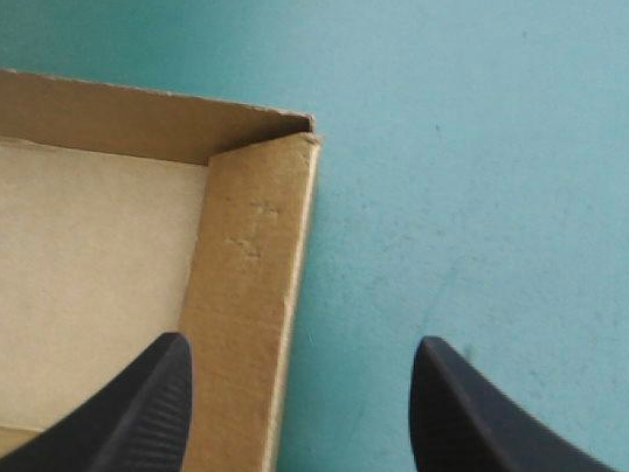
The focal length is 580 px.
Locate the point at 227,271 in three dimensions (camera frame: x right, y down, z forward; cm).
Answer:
(-4.5, 1.8, 29.8)

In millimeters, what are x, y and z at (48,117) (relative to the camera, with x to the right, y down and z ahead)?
(-143, -64, 307)

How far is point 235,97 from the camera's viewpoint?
1.230 feet

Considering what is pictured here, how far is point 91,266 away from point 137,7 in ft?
0.580

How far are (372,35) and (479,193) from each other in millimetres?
125

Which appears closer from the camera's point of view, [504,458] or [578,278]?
[504,458]

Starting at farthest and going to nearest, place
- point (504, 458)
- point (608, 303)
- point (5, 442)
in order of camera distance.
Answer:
1. point (608, 303)
2. point (5, 442)
3. point (504, 458)

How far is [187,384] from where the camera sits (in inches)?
4.59

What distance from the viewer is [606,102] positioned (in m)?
0.375

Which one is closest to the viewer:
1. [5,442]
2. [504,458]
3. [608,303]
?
[504,458]

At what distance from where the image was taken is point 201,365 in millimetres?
294

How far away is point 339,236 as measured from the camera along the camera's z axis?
361 millimetres

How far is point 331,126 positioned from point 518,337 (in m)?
0.172

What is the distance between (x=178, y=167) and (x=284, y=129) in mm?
112

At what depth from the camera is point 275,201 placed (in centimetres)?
27.8

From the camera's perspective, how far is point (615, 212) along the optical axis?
36.4 centimetres

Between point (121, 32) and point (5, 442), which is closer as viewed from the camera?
point (5, 442)

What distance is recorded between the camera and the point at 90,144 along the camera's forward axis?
1.147 ft

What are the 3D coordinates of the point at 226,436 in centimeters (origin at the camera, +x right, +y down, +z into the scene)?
(-4.0, 9.0, 26.1)

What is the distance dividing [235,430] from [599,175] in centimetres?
26.9

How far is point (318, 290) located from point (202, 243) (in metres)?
0.077

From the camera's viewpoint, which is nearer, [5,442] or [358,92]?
[5,442]

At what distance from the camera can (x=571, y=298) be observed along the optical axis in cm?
35.6
